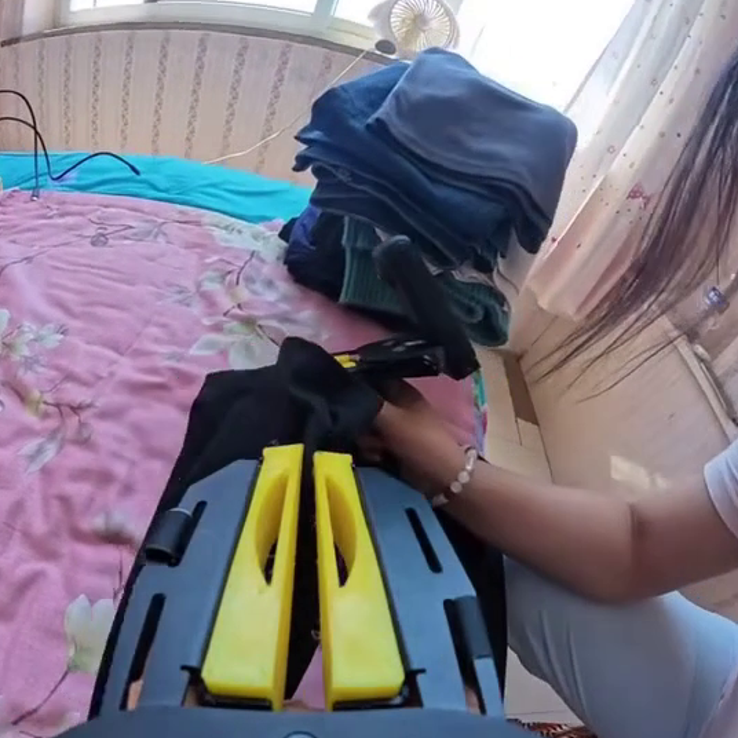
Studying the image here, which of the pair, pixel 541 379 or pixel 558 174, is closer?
pixel 558 174

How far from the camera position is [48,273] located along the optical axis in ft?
1.425

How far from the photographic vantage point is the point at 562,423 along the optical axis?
156.2 cm

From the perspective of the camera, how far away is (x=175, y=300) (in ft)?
1.584

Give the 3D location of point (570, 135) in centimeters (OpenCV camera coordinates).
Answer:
(28.3, -33.2, 46.3)

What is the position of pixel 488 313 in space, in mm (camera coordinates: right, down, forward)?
(165, -80, 533)

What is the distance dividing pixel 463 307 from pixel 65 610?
1.823 ft

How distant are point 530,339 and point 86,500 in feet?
6.610

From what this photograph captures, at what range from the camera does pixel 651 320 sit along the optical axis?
1.243 meters

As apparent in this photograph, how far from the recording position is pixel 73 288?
0.434 metres

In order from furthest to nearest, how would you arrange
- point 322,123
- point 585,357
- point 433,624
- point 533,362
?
point 533,362
point 585,357
point 322,123
point 433,624

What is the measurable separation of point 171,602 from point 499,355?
2036mm

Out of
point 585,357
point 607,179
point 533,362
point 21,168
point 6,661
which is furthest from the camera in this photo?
point 533,362

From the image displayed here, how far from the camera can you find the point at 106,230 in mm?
547

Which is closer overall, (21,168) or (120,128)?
(21,168)

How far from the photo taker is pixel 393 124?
40.4 centimetres

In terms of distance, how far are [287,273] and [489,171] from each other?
32.8 cm

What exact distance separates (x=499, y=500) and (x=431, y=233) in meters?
0.295

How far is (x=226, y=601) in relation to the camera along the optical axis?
63 millimetres

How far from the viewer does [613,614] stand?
0.338m

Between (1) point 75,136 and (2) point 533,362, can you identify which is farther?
(2) point 533,362

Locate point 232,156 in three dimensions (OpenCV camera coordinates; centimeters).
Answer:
(-49.2, -83.8, 134.3)

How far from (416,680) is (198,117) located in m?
1.669
